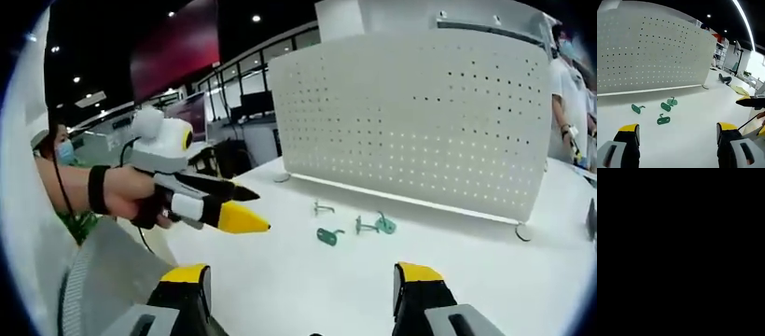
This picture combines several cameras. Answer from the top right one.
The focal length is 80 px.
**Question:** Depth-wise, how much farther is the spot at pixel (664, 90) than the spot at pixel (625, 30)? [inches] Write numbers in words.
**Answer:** nine inches

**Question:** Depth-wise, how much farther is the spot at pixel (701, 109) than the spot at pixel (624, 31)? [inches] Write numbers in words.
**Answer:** six inches

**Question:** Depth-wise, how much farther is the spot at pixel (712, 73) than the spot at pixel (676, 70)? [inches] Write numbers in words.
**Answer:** twenty-eight inches

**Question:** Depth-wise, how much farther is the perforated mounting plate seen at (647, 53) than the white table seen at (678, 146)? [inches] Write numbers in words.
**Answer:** five inches

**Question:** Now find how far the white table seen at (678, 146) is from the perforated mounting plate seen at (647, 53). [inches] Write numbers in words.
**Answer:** thirteen inches

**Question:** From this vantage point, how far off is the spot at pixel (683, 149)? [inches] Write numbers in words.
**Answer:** seven inches

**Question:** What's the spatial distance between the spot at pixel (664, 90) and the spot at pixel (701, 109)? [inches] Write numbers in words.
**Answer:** eight inches

